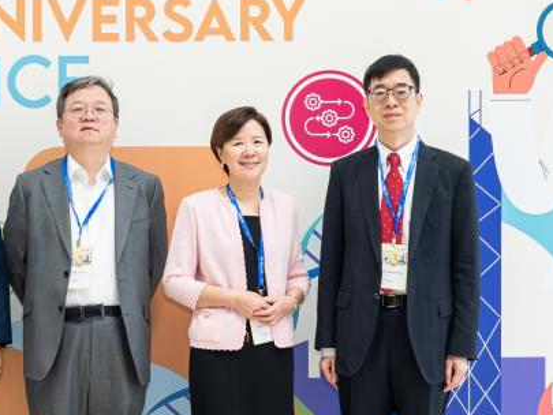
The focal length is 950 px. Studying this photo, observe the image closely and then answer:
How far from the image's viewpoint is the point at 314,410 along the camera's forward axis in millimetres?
3733

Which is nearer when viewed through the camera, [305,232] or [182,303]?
[182,303]

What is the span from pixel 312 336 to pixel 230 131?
3.11 ft

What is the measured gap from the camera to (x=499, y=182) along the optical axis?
3.83 metres

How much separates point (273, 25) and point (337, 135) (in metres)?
0.49

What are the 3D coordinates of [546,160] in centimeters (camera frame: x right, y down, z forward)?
(104, -18, 386)

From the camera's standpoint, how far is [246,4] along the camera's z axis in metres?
3.68

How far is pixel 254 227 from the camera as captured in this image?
3264mm

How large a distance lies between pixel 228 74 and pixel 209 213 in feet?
2.29

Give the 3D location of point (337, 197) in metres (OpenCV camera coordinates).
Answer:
(0.21, -0.04, 3.39)

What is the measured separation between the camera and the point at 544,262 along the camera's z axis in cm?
385

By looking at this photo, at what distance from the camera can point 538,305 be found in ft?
12.6

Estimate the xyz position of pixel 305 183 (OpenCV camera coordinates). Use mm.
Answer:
(107, -93, 3737)

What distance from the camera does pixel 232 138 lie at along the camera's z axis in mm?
3227

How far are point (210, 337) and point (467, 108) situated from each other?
1.41 metres

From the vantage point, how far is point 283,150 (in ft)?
12.2

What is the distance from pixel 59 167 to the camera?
10.9ft

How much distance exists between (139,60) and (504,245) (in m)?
1.58

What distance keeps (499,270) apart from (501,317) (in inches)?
7.1
